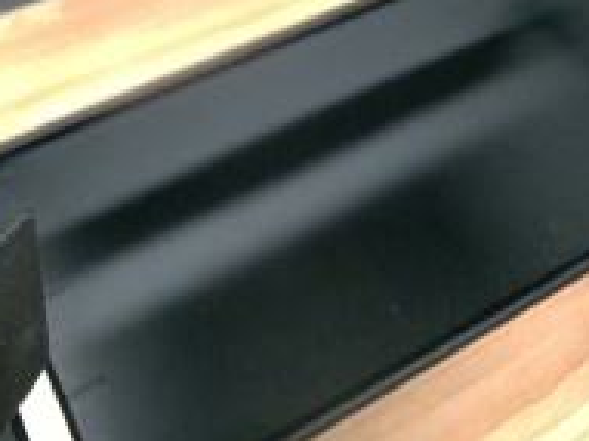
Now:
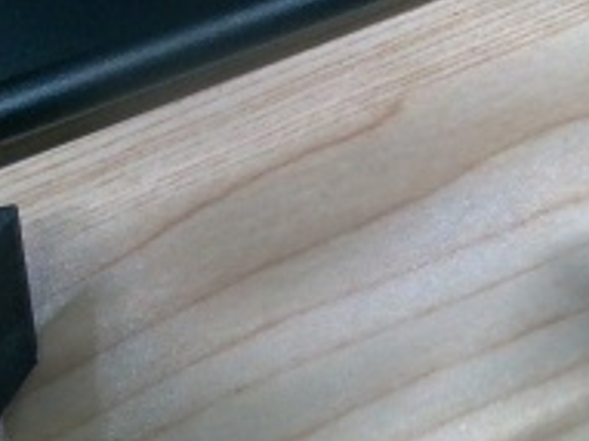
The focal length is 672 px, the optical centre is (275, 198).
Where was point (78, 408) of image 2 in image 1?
out of view
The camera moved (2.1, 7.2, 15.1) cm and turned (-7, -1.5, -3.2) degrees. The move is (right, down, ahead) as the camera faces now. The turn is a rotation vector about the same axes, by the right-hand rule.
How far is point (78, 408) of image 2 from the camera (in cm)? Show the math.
In image 1: out of view, so can't triangulate
Depth by eye ≈ 11.9 cm
